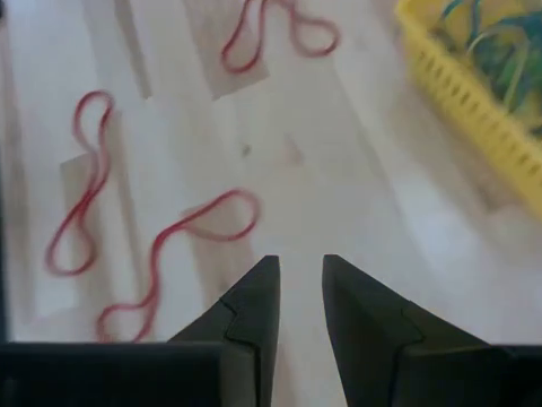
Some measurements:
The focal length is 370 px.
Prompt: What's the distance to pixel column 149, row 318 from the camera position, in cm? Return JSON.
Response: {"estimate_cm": 23.5}

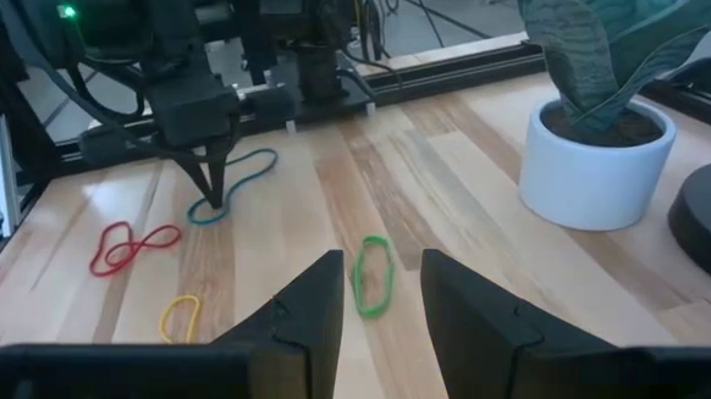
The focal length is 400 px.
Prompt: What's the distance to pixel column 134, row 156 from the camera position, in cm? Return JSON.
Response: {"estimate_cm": 49.6}

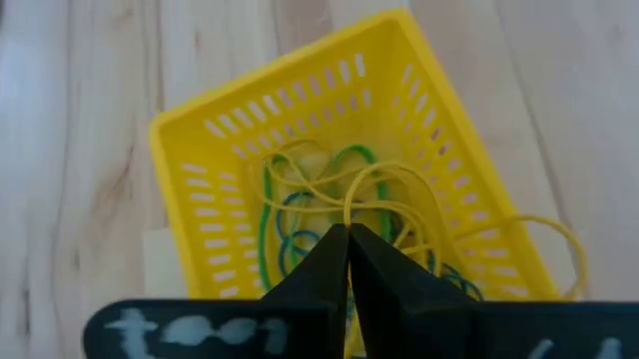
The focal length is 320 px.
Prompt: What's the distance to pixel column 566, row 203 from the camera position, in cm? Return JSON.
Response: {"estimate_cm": 15.0}

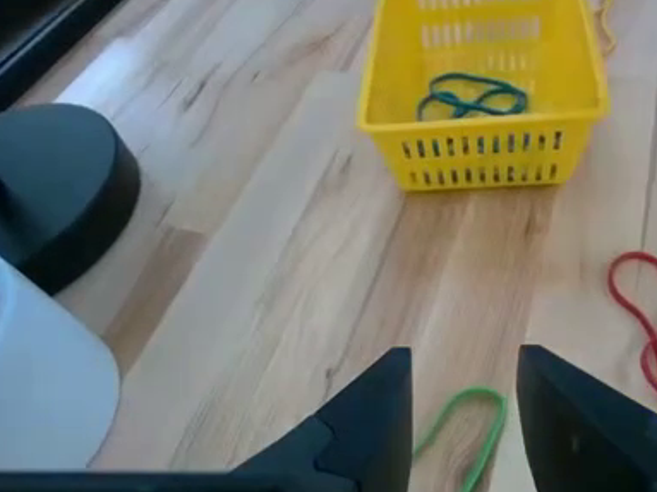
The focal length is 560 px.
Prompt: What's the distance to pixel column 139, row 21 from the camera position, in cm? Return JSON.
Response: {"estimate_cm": 49.9}

